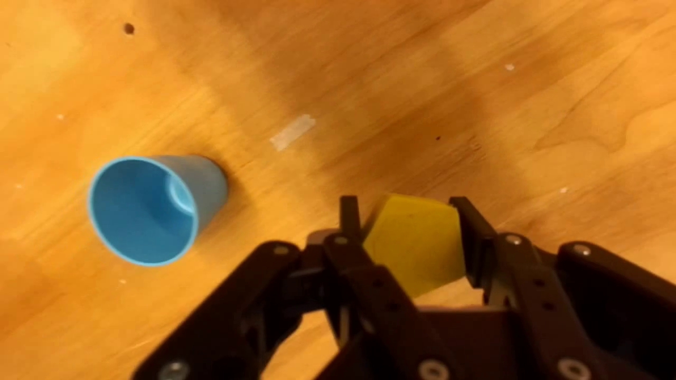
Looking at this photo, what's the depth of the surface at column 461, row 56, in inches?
I'd estimate 11.8 inches.

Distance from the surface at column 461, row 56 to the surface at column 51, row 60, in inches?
Looks like 13.7 inches.

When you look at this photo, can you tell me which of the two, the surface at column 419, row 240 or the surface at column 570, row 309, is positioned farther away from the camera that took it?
The surface at column 419, row 240 lies farther out.

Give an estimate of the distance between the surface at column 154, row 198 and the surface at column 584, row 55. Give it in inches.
Around 14.2 inches.

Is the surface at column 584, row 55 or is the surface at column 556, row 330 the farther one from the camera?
the surface at column 584, row 55

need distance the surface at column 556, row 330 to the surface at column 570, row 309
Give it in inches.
Just about 0.5 inches.

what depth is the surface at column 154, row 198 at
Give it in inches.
The surface at column 154, row 198 sits about 13.1 inches away.

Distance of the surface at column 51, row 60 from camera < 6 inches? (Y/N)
N

